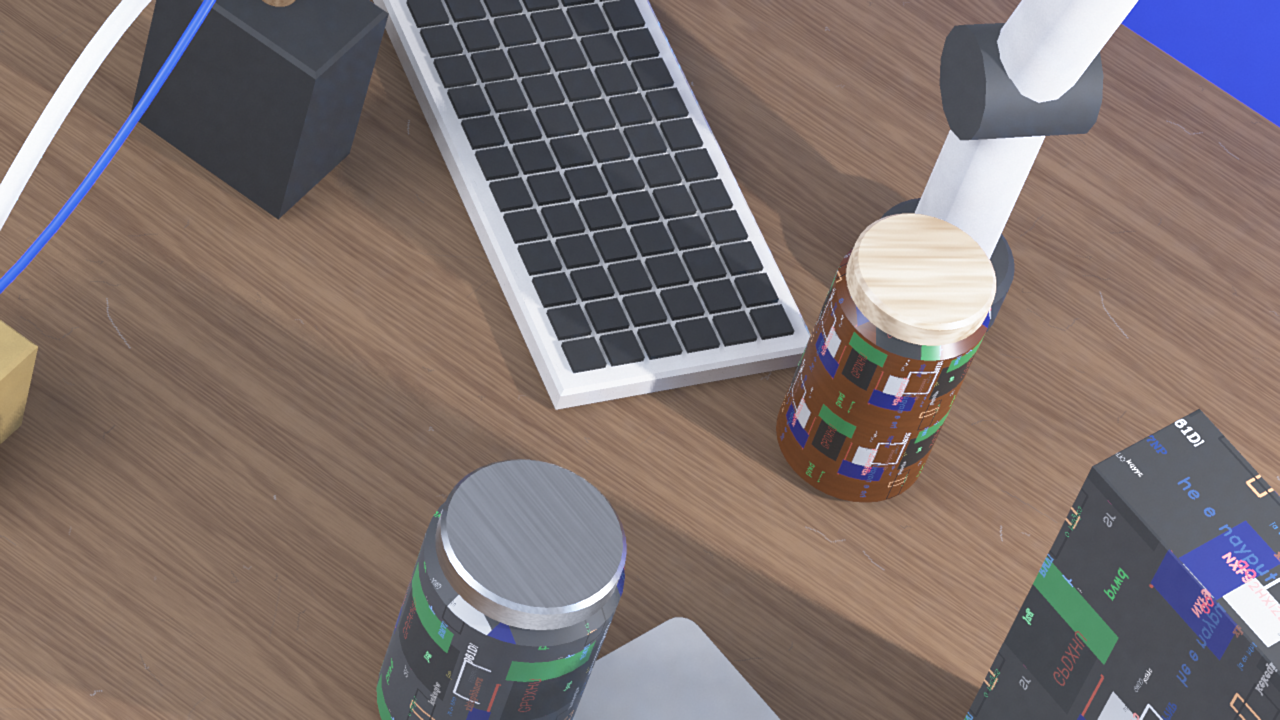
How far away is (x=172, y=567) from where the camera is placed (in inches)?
81.61

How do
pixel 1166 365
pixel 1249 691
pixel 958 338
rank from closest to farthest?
pixel 1249 691 → pixel 958 338 → pixel 1166 365

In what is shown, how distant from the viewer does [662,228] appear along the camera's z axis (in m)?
2.232

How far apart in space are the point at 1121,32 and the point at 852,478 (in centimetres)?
35.7

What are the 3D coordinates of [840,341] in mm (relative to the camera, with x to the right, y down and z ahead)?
(88, -8, 2108)

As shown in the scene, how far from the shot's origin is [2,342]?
205.0cm

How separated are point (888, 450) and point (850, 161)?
0.213 m

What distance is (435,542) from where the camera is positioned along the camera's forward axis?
196.7 centimetres

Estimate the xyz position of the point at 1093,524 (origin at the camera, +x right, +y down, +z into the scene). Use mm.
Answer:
(182, 66, 1937)

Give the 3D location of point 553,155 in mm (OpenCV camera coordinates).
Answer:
(-40, -95, 2248)

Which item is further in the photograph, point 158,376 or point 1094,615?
point 158,376

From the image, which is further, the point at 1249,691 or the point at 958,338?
the point at 958,338

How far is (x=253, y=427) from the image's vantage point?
2.129 meters

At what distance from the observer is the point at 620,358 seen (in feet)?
7.147

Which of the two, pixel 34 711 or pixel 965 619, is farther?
pixel 965 619

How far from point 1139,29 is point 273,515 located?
1.832 feet

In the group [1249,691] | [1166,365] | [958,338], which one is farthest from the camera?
[1166,365]

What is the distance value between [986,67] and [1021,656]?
0.894ft

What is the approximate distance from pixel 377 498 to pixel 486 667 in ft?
0.579

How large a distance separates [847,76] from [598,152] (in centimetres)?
15.6

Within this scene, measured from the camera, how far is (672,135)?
2.269 m

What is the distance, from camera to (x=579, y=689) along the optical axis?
200.7cm

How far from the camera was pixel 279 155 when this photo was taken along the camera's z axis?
2174 millimetres
